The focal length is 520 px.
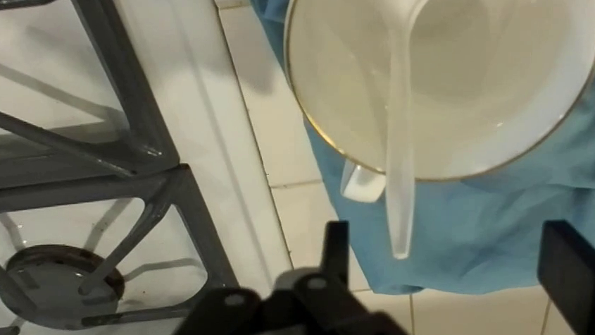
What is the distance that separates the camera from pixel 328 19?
0.495ft

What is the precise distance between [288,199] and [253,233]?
4.3cm

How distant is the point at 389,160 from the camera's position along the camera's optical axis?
0.544 ft

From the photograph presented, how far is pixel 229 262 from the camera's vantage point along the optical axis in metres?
0.373

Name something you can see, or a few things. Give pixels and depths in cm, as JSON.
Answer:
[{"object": "white mug", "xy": [498, 84], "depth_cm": 16.8}, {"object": "white plastic spoon", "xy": [401, 104], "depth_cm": 16.7}]

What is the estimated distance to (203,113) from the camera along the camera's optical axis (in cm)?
29.4

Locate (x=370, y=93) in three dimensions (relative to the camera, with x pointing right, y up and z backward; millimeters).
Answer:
(24, 24, -169)

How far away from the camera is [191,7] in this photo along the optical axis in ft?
0.842

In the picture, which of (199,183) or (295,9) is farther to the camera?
(199,183)

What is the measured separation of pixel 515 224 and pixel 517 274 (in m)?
0.030

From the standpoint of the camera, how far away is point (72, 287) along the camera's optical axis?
390 mm

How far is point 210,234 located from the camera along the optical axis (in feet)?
1.154

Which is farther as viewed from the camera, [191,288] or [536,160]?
[191,288]

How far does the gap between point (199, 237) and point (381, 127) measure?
0.698 ft

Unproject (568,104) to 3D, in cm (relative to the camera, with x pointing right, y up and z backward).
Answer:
(8.1, 1.9, -14.8)

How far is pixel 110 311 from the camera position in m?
0.408

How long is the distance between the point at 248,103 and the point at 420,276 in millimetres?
137

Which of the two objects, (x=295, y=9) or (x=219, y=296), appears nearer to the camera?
(x=219, y=296)
